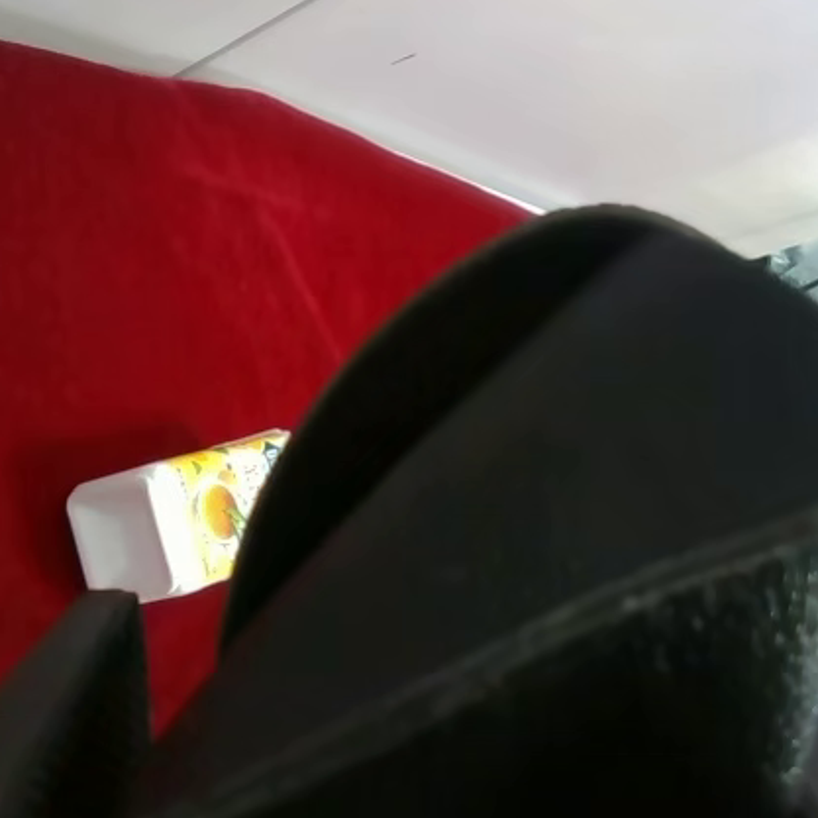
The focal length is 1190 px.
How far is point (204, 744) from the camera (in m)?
0.079
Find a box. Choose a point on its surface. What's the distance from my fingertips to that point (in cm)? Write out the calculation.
Where the fingertips would meet: pixel (382, 671), depth ≈ 12.0 cm
Box: pixel (173, 509), depth ≈ 37.1 cm
Forward = object depth − fingertip depth = 37.1 − 12.0 = 25.1 cm
Right of the fingertips ≈ -5.7 cm
Down from the fingertips ≈ 0.8 cm
Straight-line distance = √(forward² + right² + down²) = √(25.1² + (-5.7)² + 0.8²) = 25.8 cm
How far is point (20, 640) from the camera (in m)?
0.360
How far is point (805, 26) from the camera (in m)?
0.657
